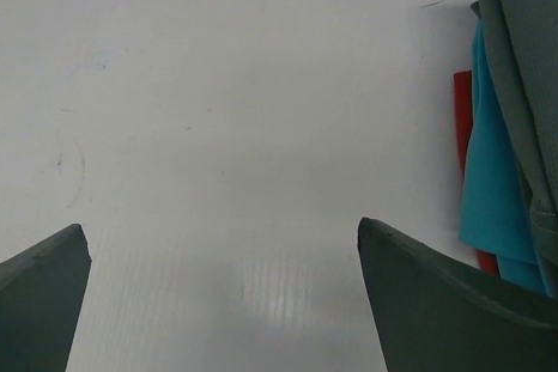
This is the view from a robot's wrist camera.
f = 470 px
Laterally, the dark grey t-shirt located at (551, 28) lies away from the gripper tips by 12 cm to the right.
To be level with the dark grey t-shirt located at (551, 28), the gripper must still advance 7 cm.
